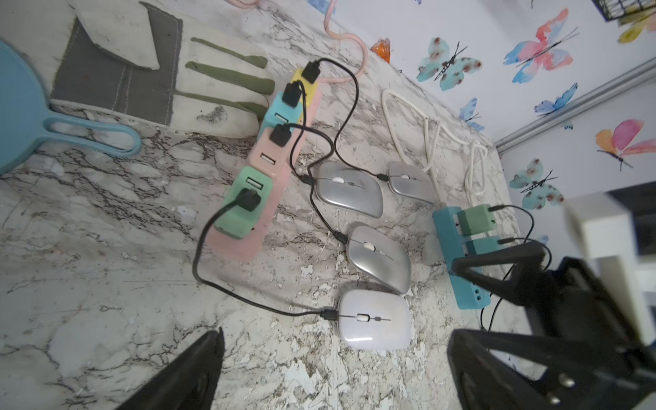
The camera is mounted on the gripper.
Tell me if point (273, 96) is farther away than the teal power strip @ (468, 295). no
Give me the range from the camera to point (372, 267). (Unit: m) around 0.287 m
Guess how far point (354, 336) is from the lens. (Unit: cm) around 24.6 cm
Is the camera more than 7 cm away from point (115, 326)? yes
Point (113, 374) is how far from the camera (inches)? around 6.1 in
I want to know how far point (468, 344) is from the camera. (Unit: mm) around 82 mm
